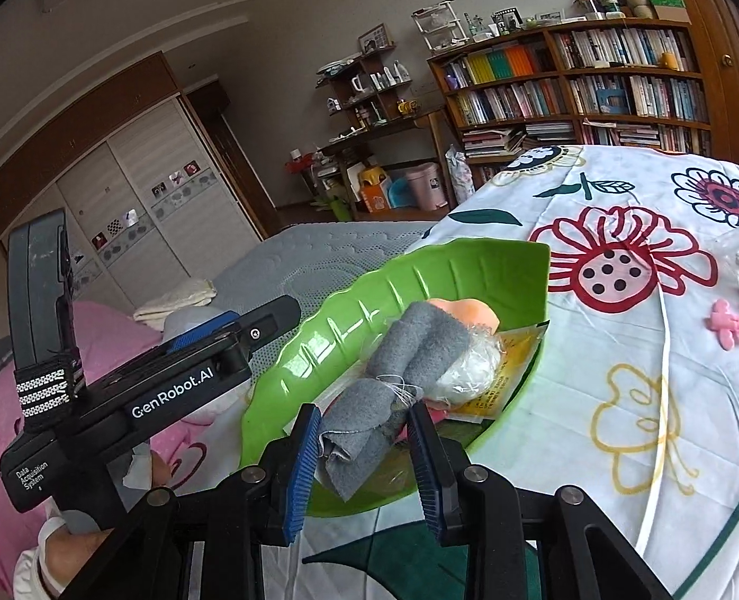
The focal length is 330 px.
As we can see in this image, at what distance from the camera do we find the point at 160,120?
7.595 feet

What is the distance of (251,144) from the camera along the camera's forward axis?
4187mm

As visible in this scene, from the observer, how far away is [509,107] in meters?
1.569

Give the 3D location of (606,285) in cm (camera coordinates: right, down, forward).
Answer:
(18.1, -1.5, 20.2)

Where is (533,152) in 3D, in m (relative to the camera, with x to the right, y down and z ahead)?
(0.281, -0.261, 0.473)

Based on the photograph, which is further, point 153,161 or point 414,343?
point 153,161

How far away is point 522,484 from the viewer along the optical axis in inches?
5.23

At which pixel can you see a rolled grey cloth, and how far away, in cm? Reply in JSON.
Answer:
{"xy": [395, 384], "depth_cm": 12.2}

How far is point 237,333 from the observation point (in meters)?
0.138

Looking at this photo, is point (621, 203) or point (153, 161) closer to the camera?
point (621, 203)

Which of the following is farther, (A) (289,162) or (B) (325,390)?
(A) (289,162)

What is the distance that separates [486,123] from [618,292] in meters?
1.953

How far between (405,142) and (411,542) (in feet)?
9.085

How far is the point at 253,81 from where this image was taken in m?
3.192

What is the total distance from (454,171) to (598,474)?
2.189 m

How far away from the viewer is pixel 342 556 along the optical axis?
0.139 metres

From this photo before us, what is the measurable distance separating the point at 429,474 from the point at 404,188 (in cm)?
270.7

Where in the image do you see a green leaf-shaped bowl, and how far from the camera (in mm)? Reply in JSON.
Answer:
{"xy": [342, 326], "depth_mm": 264}

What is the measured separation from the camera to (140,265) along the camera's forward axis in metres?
2.570
